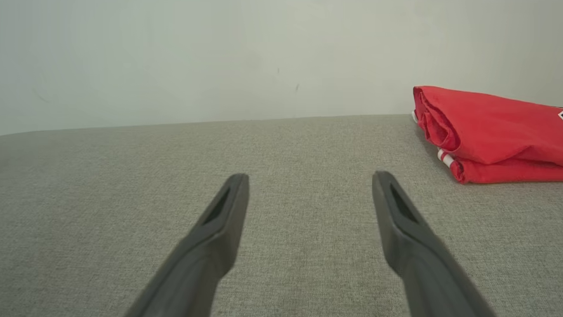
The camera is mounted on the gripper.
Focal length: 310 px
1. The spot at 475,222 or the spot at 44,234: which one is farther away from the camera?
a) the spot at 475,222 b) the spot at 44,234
b
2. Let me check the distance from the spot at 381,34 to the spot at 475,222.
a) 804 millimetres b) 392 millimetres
b
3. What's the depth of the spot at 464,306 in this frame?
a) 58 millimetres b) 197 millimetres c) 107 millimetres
a
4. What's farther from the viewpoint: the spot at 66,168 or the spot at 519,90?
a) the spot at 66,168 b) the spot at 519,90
b
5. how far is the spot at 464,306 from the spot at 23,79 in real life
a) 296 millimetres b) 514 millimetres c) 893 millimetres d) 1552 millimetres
c
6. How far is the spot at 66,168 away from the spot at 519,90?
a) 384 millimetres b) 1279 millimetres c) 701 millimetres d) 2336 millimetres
c
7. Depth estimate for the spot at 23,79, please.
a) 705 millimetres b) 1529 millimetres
a
